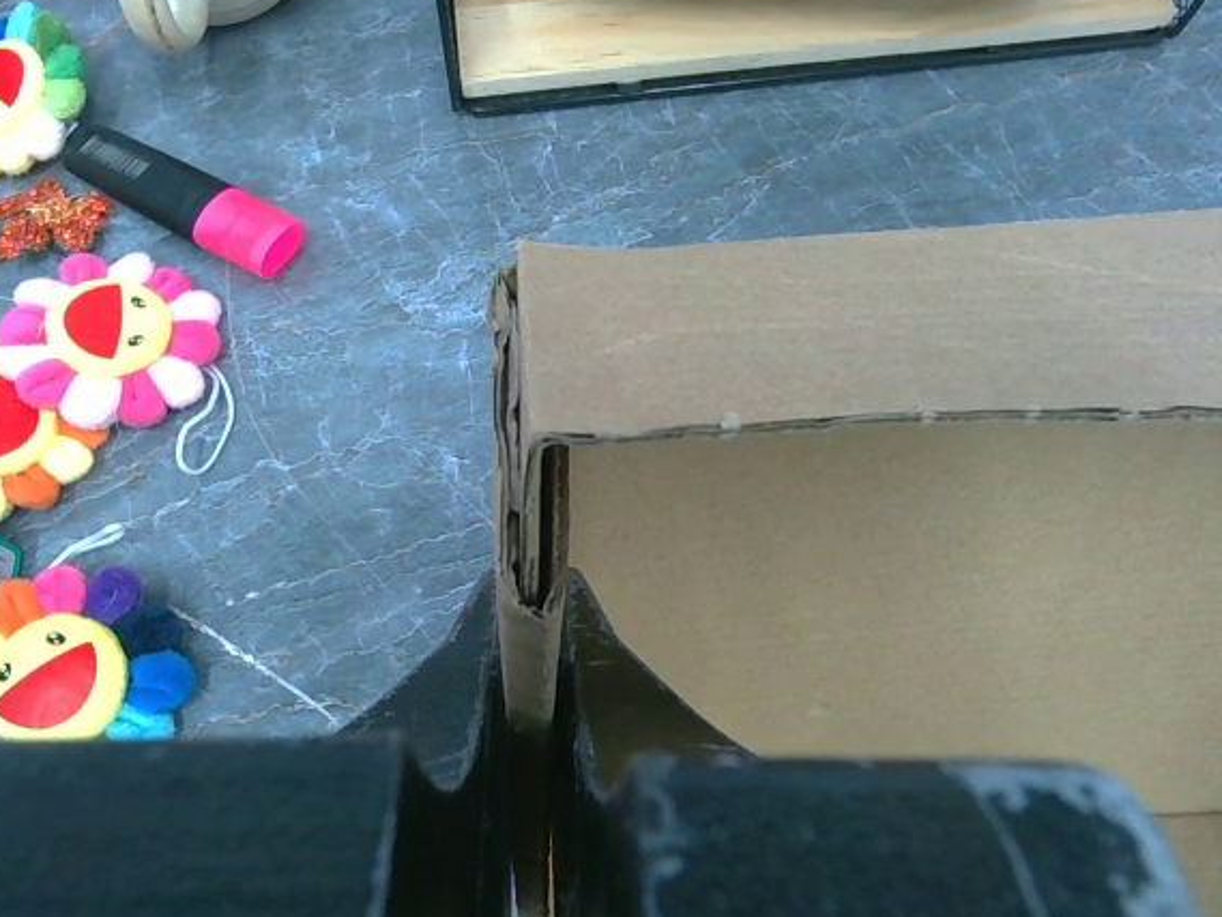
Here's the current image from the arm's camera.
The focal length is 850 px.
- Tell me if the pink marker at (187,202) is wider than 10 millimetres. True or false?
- True.
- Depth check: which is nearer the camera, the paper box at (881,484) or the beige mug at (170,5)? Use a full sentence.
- Comparing the paper box at (881,484) with the beige mug at (170,5), the nearer to the camera is the paper box.
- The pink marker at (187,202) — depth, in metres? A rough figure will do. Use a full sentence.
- From the lens, the pink marker at (187,202) is about 0.31 metres away.
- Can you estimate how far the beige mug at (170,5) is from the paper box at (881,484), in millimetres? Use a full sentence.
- The estimated distance from the beige mug at (170,5) to the paper box at (881,484) is 296 millimetres.
